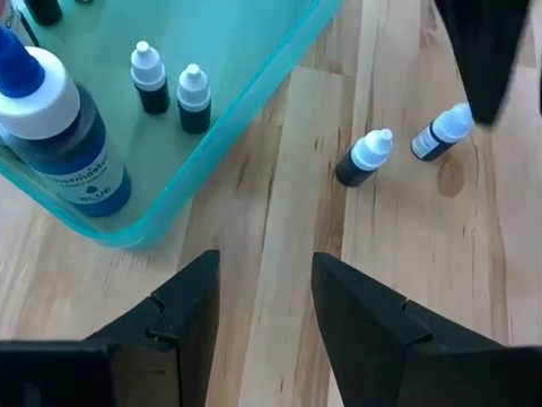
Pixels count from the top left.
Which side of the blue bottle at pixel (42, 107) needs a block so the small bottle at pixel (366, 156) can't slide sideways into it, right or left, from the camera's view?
right
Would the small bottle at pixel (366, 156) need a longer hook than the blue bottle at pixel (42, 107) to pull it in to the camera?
yes
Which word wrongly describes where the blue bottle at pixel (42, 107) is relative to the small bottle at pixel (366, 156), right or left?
right
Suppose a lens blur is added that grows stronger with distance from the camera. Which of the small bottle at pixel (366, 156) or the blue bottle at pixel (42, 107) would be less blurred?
the blue bottle
